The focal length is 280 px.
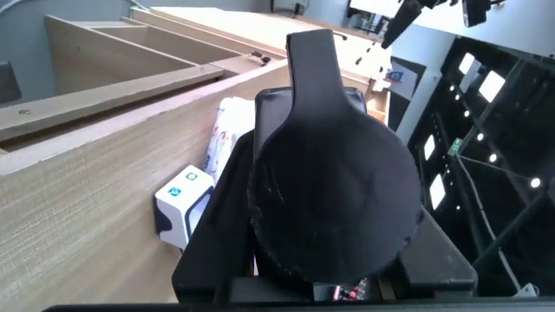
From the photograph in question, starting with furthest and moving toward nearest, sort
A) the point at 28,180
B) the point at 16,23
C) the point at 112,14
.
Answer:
the point at 112,14
the point at 16,23
the point at 28,180

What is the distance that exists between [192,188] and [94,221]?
14.7 centimetres

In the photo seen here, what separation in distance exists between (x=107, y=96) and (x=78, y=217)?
0.185m

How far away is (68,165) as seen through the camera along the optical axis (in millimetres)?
284

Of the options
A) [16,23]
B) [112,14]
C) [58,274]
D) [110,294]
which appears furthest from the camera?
[112,14]

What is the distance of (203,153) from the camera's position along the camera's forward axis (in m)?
0.544

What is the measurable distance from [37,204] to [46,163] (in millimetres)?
43

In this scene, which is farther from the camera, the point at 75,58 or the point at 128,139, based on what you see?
the point at 75,58

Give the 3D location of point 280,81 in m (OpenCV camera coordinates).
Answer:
(0.013, -0.219, 0.828)

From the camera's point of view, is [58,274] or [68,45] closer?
[58,274]

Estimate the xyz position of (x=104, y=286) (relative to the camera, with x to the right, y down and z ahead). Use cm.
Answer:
(-25.7, 19.6, 42.2)

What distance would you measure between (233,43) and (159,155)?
0.701 m

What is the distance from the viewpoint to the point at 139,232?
453 mm

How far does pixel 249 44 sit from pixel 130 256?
30.95 inches

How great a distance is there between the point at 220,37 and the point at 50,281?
0.889 meters

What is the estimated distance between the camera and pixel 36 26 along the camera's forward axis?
80.8 cm

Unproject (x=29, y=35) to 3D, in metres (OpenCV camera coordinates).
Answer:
(-0.698, -0.343, 0.798)

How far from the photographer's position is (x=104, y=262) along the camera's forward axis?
0.398 meters

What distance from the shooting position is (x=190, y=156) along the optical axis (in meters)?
0.504

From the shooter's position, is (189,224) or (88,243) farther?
(189,224)

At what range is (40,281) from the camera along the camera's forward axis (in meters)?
0.309

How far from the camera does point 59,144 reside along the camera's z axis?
27.7cm

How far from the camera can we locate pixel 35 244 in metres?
0.284
